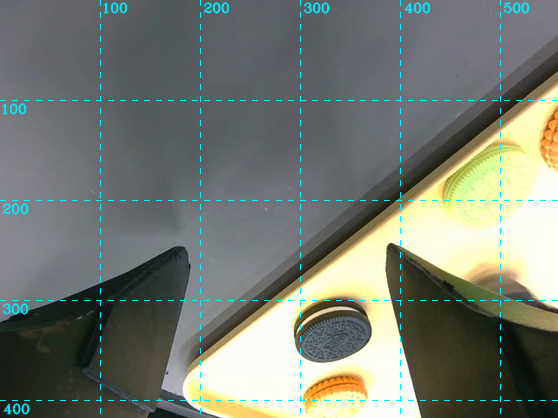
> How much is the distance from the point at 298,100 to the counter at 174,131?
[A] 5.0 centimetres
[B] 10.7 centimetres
A
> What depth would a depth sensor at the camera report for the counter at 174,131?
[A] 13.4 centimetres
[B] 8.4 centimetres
A
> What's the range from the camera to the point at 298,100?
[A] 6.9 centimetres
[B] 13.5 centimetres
B
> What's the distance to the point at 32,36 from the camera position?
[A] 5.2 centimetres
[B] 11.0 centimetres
B
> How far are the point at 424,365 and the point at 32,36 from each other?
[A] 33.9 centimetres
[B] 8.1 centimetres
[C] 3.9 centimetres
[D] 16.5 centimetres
D
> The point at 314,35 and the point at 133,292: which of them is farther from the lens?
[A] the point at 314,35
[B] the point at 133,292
A
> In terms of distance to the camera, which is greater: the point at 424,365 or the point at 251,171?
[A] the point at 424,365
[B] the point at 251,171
B
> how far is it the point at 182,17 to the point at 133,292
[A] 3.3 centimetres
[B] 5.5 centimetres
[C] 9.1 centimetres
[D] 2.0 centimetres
C
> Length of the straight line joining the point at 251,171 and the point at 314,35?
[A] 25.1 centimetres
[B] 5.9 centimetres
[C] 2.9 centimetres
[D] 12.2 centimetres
B
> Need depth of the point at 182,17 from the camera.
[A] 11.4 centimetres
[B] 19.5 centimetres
A
